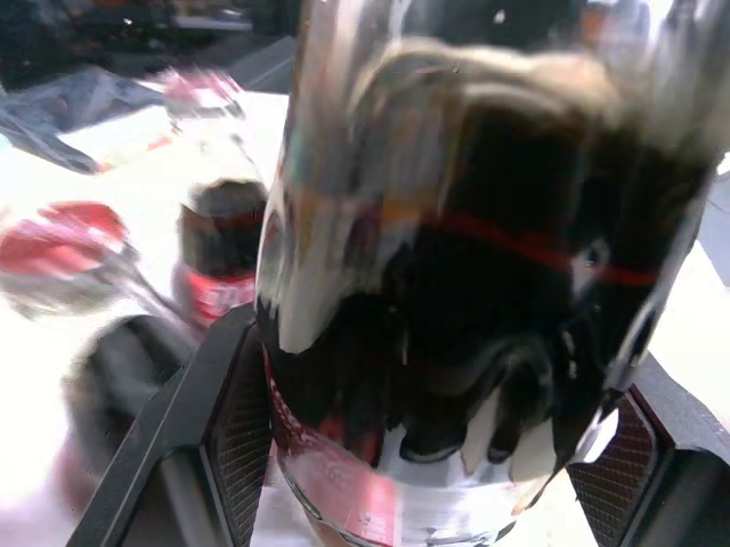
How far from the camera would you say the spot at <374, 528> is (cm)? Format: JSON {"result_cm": 6.7}
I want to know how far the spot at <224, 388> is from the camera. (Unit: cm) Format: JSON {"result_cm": 6.4}
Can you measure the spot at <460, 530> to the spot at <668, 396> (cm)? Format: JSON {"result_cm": 3.6}
